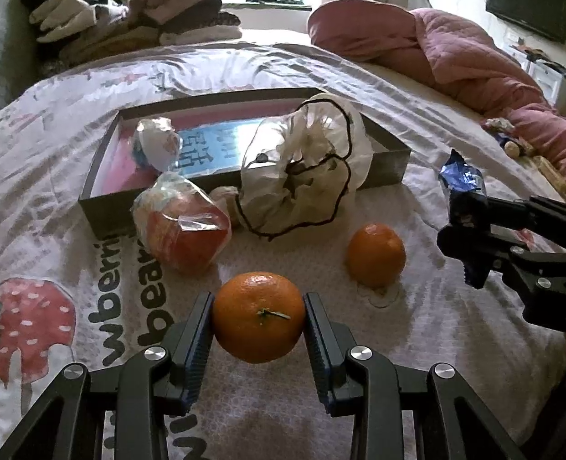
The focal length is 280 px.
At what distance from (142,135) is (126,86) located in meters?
0.393

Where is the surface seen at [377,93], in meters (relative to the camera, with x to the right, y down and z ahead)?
(0.200, -0.281, 0.513)

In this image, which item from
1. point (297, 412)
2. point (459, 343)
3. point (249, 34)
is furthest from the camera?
point (249, 34)

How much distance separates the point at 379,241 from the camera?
0.168 meters

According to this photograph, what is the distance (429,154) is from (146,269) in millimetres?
349

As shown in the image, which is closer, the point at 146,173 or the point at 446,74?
the point at 146,173

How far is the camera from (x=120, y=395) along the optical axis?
5.8 centimetres

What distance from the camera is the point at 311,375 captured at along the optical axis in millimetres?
133

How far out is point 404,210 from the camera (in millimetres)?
235

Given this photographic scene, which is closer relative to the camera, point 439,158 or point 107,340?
point 107,340

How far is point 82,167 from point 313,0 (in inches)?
130.09

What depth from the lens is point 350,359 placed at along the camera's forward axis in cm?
7.9

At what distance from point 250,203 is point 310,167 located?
0.165 feet

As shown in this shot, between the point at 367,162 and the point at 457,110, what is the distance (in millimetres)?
574

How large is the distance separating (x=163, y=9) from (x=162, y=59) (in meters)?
0.536

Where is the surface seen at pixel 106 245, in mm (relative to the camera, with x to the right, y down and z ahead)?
(-134, 12, 184)

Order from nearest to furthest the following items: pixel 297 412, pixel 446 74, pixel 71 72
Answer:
pixel 297 412, pixel 446 74, pixel 71 72

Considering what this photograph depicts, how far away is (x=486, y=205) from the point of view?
12.3 centimetres

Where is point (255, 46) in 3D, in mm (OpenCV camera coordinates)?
(-77, -584, 756)

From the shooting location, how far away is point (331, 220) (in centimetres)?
18.6

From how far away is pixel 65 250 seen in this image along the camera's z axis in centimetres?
17.5

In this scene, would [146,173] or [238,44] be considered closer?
[146,173]

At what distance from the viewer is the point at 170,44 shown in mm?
969
